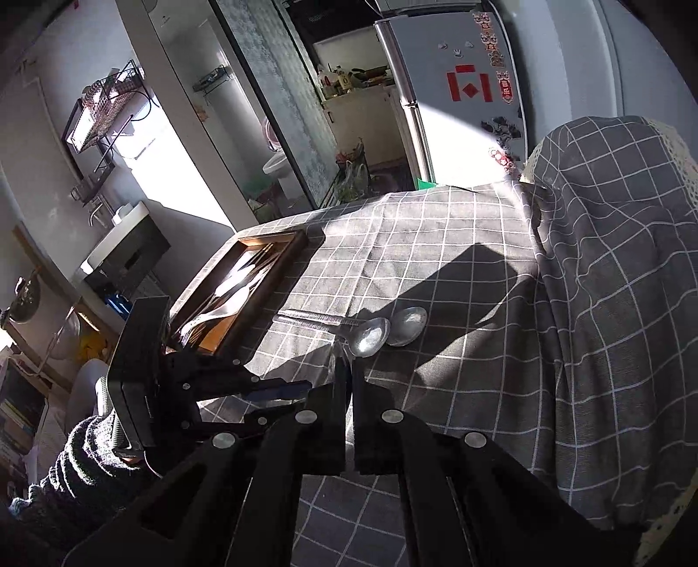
| the spot at pixel (278, 91) vs the spot at pixel (455, 359) farther | The spot at pixel (278, 91) |
| the spot at pixel (435, 367) vs the spot at pixel (258, 117) farther | The spot at pixel (258, 117) |
| the spot at pixel (560, 271) vs the spot at pixel (270, 290) farther | The spot at pixel (270, 290) |
